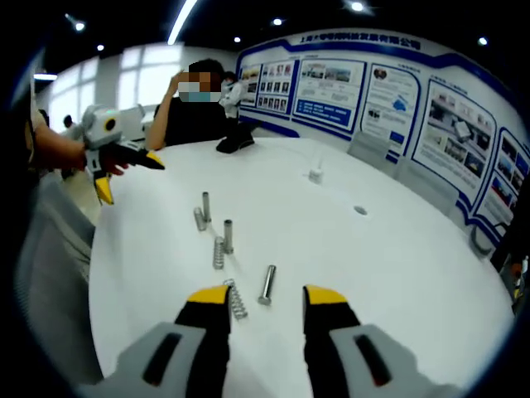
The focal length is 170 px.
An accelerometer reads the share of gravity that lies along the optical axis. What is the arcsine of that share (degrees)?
31
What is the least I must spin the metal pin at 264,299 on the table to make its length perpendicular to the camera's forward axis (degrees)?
81
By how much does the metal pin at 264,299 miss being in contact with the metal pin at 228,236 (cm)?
6.0
